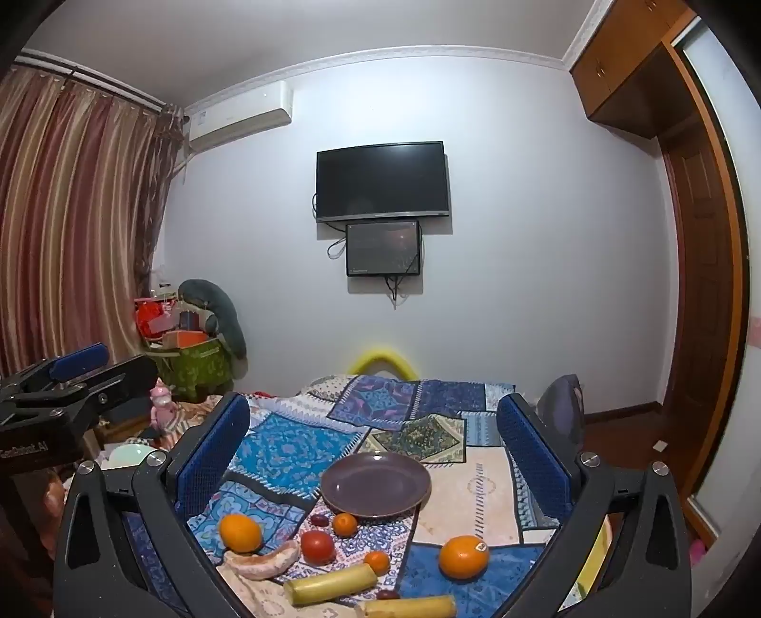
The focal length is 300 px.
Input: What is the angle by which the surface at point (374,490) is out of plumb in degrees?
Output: Around 87 degrees
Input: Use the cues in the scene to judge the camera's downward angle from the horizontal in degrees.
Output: Around 8 degrees
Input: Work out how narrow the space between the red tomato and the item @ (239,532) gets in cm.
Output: Around 6.1 centimetres
